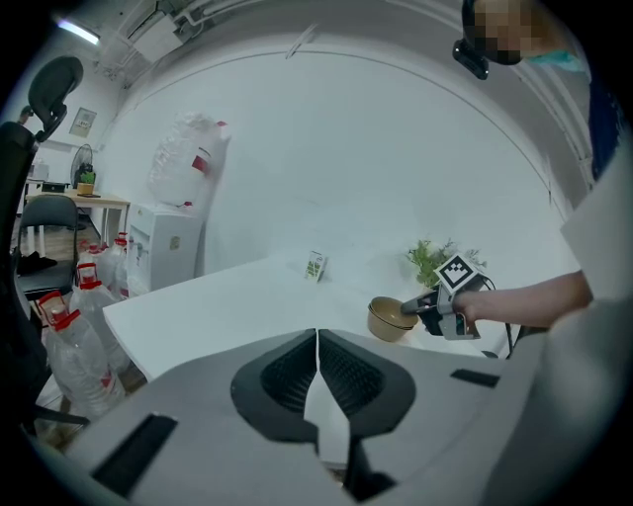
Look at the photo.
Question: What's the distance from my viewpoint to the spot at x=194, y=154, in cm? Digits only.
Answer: 50.1

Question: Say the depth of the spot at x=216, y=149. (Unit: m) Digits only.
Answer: 0.624

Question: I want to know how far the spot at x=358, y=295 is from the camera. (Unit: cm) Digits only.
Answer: 57.6

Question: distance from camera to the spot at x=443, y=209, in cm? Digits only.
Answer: 57.2

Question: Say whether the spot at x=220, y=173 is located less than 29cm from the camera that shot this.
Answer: no

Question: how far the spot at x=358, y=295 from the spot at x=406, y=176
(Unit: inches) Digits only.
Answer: 22.6

